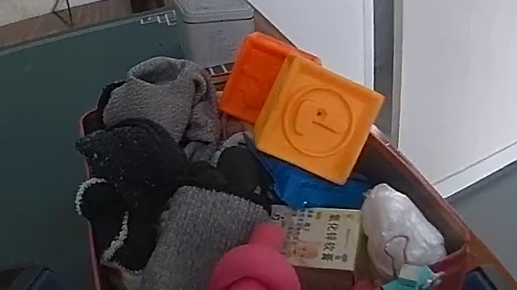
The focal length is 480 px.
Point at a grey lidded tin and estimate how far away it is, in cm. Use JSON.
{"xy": [213, 26], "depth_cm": 52.7}
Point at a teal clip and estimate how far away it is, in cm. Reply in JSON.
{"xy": [409, 288], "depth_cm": 19.0}
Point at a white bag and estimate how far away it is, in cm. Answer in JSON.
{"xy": [401, 223], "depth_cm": 19.9}
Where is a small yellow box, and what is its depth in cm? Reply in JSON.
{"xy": [320, 242], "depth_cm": 23.7}
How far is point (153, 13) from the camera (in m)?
0.762
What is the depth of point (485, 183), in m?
1.441
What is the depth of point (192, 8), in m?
0.521
